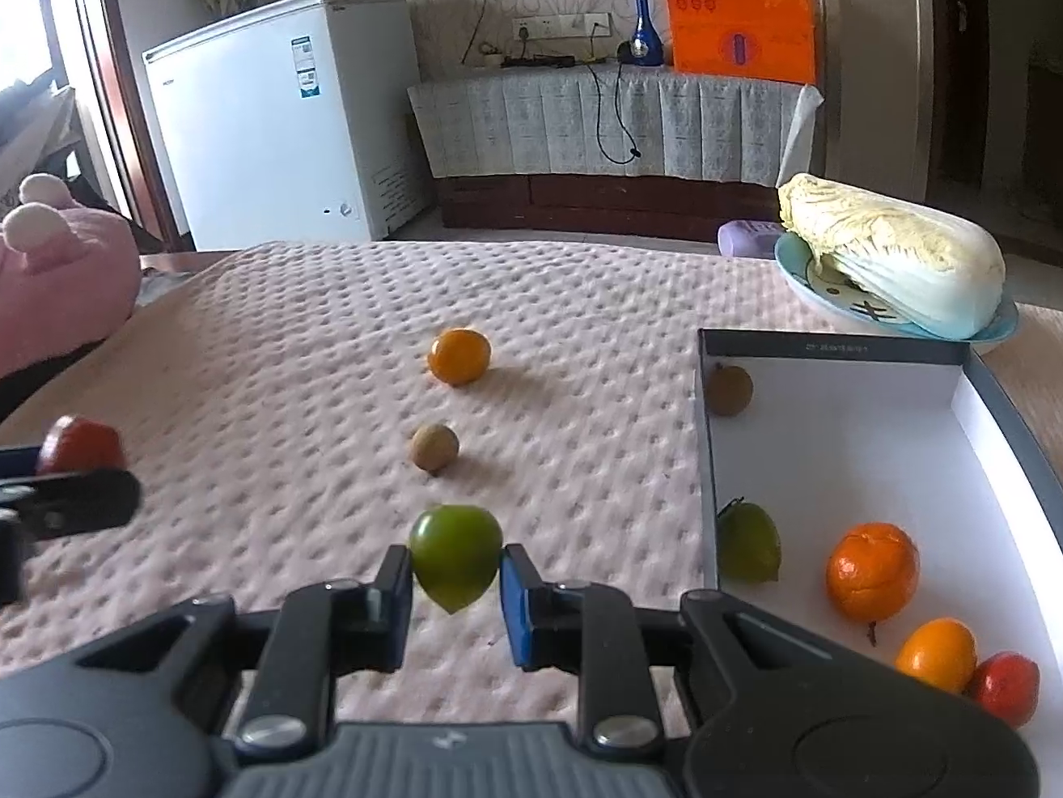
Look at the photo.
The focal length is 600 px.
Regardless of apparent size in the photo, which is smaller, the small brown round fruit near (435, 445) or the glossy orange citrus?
The small brown round fruit.
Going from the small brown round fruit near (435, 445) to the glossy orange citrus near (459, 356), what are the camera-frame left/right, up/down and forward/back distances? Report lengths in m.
Right: 0.013 m; up: 0.049 m; forward: 0.057 m.
